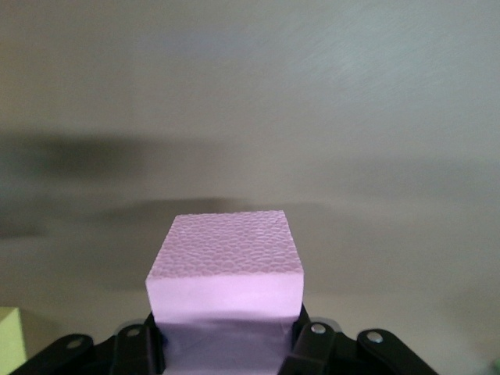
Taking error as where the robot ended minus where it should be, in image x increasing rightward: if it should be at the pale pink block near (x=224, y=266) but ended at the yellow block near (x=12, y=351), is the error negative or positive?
negative
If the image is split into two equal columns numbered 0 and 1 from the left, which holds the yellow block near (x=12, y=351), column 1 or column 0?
column 0
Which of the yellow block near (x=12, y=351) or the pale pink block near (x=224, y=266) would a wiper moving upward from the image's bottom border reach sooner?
the yellow block
